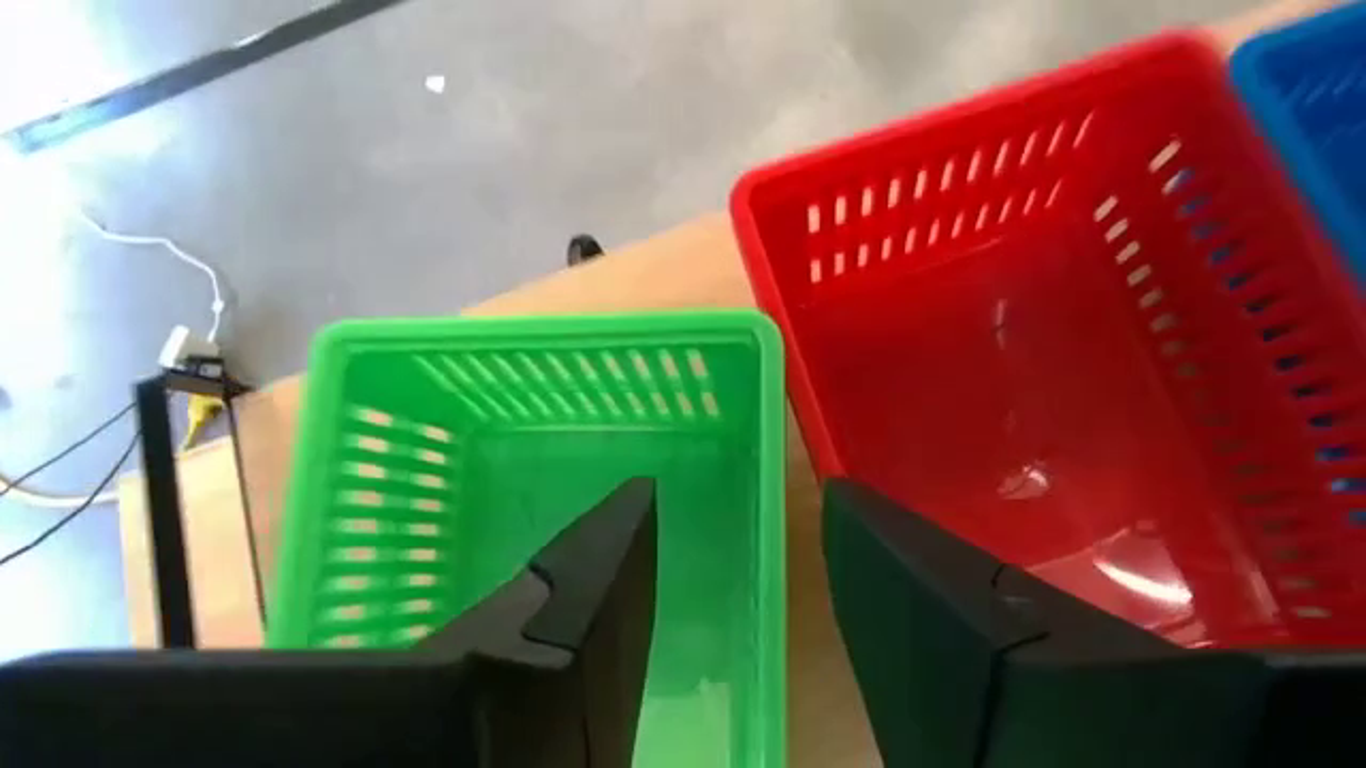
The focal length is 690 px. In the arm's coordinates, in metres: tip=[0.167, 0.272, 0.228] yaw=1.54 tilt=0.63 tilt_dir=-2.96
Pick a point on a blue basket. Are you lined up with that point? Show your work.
Blue basket: pixel (1305, 86)
Going straight down, the gripper lands at: (764, 529)
Error right in the image ≈ 0.138 m
Error up in the image ≈ 0.109 m
Image right, in the arm's axes = (cos(yaw), sin(yaw)) = (cos(1.54), sin(1.54)) = (0.031, 1.000)
Image up, in the arm's axes = (-sin(yaw), cos(yaw)) = (-1.000, 0.031)
Move = error right * image right + error up * image up = 0.138 * (0.031, 1.000) + 0.109 * (-1.000, 0.031) = (-0.105, 0.141) m
New position = tip + move = (0.167, 0.272) + (-0.105, 0.141) = (0.062, 0.413) m
Distance to move = sqrt((-0.105)^2 + 0.141^2) = 0.176 m
Lined up (within 0.02 m)? 0.176 >= 0.02, so no
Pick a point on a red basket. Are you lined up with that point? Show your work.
Red basket: pixel (1025, 340)
Going straight down, the gripper lands at: (764, 529)
Error right in the image ≈ 0.077 m
Error up in the image ≈ 0.059 m
Image right, in the arm's axes = (cos(yaw), sin(yaw)) = (cos(1.54), sin(1.54)) = (0.031, 1.000)
Image up, in the arm's axes = (-sin(yaw), cos(yaw)) = (-1.000, 0.031)
Move = error right * image right + error up * image up = 0.077 * (0.031, 1.000) + 0.059 * (-1.000, 0.031) = (-0.057, 0.079) m
New position = tip + move = (0.167, 0.272) + (-0.057, 0.079) = (0.110, 0.351) m
Distance to move = sqrt((-0.057)^2 + 0.079^2) = 0.097 m
Lined up (within 0.02 m)? 0.097 >= 0.02, so no
